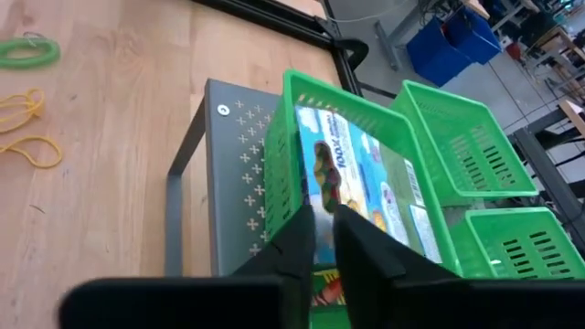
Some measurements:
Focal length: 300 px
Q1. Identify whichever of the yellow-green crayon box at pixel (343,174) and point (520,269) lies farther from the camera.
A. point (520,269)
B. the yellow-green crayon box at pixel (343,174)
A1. A

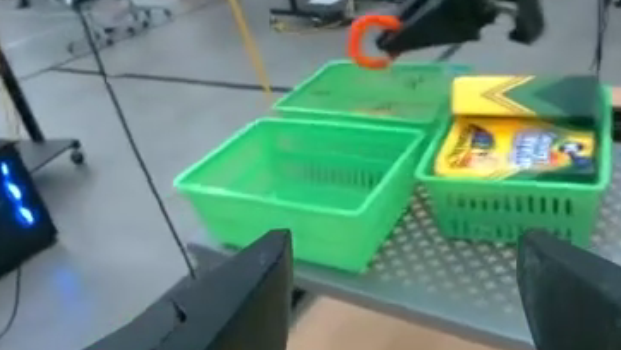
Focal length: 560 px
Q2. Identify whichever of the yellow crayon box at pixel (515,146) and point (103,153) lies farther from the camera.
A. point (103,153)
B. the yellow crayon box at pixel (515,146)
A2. A

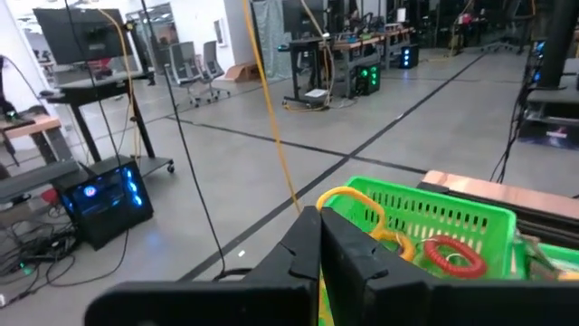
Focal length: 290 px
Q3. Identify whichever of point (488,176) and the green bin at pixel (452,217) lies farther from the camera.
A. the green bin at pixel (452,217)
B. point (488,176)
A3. B

